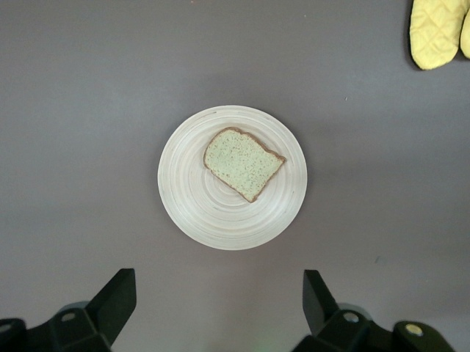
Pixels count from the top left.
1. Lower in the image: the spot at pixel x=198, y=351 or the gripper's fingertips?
The spot at pixel x=198, y=351
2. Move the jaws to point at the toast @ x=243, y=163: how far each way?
Right: 2.2 centimetres, up: 5.8 centimetres
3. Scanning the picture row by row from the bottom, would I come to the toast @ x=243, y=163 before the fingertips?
No
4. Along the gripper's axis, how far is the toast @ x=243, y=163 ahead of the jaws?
Approx. 41.7 centimetres
